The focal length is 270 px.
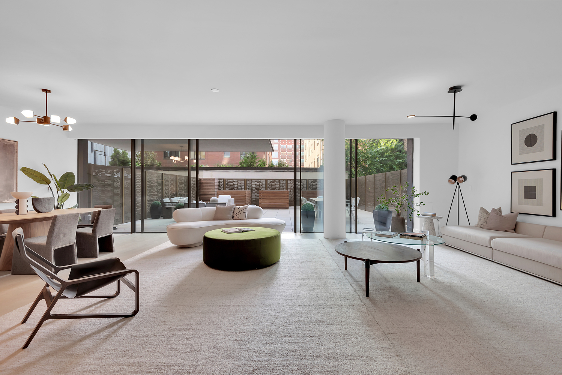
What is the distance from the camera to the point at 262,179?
1184cm

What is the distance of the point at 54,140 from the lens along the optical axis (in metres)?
6.33

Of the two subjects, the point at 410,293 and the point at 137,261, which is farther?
the point at 137,261

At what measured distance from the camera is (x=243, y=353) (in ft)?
6.34

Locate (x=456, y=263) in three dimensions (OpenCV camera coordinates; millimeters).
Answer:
(2781, 1201, 4250)

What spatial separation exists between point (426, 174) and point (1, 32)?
7.47 m

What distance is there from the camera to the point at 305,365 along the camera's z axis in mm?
1814

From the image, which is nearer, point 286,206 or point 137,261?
point 137,261

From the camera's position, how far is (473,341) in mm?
2094

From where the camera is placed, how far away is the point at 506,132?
512cm

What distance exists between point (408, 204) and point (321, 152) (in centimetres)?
245

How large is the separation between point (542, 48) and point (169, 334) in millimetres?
4805

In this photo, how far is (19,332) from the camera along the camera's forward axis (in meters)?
2.21

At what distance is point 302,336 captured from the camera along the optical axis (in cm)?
216

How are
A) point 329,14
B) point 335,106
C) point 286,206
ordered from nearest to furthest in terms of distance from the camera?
point 329,14 < point 335,106 < point 286,206

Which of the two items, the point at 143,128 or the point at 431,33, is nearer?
the point at 431,33

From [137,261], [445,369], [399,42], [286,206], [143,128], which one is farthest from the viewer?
[286,206]

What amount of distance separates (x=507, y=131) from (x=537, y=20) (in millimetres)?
3287

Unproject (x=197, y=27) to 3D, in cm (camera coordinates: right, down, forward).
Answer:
(-83, -158, 263)

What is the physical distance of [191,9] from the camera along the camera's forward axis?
2.36m

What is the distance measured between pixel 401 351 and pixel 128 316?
2323 mm

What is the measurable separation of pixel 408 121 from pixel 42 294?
6952mm

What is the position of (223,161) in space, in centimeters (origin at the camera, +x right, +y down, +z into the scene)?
(-306, -140, 1411)
